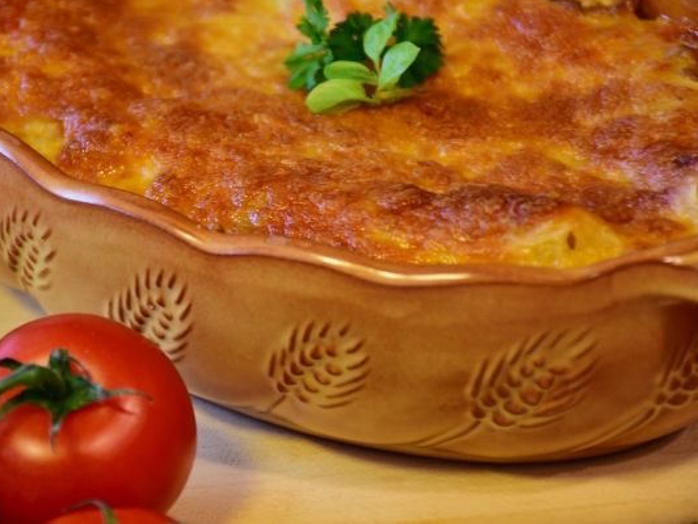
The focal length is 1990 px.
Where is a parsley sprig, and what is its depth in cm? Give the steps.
Location: (360, 55)
Edge pixels: (285, 59), (441, 54)
Apparent span = √((441 - 285)² + (59 - 54)²) = 156 px
True span ≈ 4.8 cm
Depth = focal length · true span / apparent span = 1990 · 4.8 / 156 = 61.2 cm
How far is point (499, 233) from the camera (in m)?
0.544
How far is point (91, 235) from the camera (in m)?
0.547
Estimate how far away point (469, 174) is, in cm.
58.0
